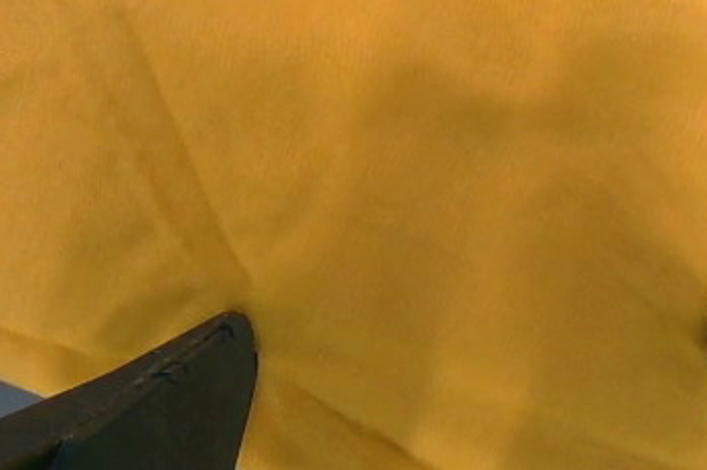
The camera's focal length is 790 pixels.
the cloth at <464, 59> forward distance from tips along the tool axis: 3.8 centimetres
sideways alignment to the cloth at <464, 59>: 0.3 centimetres to the left
